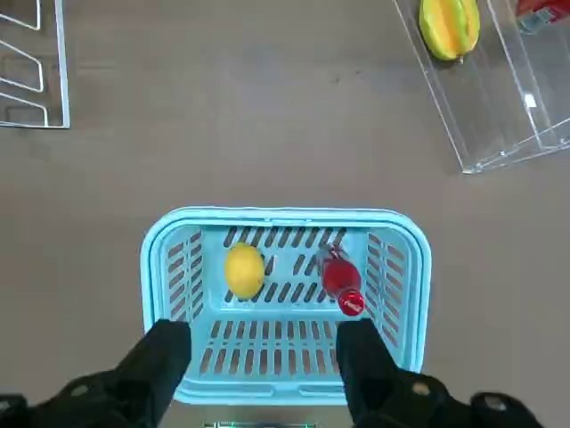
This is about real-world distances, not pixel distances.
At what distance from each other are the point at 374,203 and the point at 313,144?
0.134 meters

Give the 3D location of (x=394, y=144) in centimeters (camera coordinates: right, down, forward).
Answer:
(16.6, -11.3, 53.6)

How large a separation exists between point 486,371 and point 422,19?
0.583 metres

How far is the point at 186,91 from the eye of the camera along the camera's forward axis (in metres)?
0.518

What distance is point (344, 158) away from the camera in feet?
1.765

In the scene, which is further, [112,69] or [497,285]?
[497,285]

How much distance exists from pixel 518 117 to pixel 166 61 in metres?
0.547

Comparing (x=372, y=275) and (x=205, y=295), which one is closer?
(x=372, y=275)

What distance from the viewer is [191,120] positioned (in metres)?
0.525

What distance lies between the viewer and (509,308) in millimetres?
583

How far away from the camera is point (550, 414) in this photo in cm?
61.8

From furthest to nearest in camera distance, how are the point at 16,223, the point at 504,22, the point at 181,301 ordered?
the point at 16,223 → the point at 504,22 → the point at 181,301

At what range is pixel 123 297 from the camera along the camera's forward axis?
568 mm

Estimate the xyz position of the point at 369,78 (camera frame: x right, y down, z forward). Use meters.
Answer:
(0.123, -0.210, 0.519)

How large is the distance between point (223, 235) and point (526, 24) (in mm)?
497

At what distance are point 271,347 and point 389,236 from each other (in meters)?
0.225

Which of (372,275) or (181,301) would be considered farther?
(372,275)

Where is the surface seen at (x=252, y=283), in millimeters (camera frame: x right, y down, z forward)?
(-52, 96, 508)

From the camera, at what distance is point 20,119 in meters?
0.518

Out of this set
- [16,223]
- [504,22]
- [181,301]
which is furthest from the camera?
[16,223]

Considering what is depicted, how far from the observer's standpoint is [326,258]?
1.645 feet

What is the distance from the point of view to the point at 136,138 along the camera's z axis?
1.731 feet

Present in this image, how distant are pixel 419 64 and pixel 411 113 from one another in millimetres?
72
